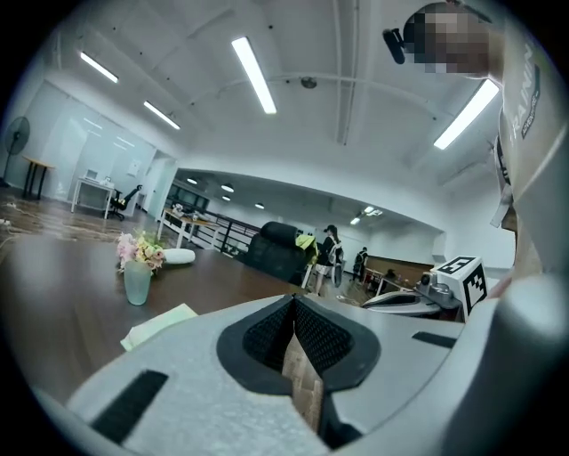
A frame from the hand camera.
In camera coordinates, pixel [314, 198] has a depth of 4.73m.
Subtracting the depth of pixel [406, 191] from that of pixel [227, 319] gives -2.16m.
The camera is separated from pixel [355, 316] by 0.07m.
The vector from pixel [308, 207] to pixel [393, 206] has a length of 2.87m.
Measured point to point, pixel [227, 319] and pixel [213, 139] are 5.02m apart.
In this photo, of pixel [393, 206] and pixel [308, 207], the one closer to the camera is pixel [393, 206].
